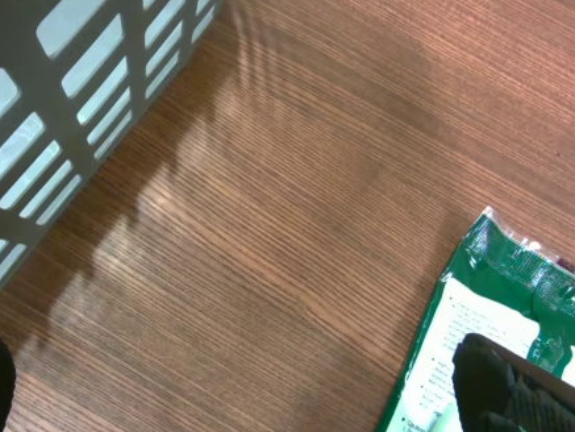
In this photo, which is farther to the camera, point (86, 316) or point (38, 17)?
point (86, 316)

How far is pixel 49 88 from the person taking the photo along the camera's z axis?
110 millimetres

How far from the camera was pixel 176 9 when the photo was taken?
0.156 metres

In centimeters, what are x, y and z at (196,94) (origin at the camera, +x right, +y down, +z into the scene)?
(-5.4, -7.1, 24.4)

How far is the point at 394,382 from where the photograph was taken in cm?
23.4

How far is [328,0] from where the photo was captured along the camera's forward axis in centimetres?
27.6

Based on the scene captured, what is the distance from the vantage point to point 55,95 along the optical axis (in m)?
0.115

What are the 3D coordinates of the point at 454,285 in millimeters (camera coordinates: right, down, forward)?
(90, 38, 245)

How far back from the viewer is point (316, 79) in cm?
26.2

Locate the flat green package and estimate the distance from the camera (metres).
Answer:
[532, 333], 0.241 metres

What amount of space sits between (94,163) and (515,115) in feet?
0.838

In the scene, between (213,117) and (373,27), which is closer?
(213,117)

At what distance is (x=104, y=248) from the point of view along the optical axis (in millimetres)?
216

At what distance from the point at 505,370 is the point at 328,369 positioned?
155 millimetres

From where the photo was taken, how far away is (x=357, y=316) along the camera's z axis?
9.34 inches

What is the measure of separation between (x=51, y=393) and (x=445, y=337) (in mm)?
202

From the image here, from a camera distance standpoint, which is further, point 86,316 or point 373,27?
point 373,27

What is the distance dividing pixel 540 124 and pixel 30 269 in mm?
314
